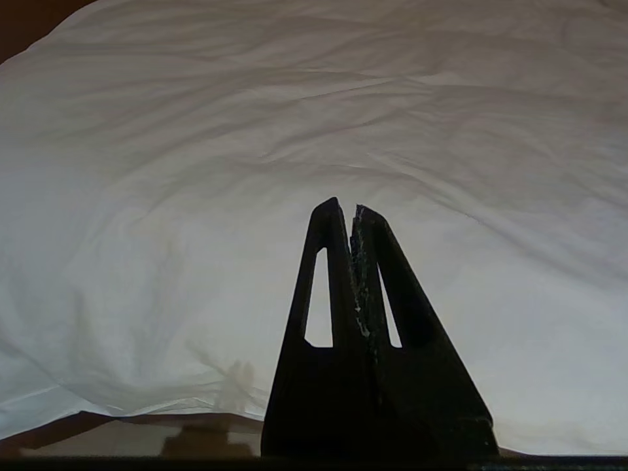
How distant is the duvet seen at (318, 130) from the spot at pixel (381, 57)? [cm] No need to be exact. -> 28 cm
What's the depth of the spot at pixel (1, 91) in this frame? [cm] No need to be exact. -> 52 cm
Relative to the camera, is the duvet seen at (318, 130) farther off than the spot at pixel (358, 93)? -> No
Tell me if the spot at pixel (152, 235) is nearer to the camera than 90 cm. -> Yes
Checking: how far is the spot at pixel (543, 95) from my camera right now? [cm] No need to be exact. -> 64 cm
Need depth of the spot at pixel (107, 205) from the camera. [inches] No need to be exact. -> 16 in
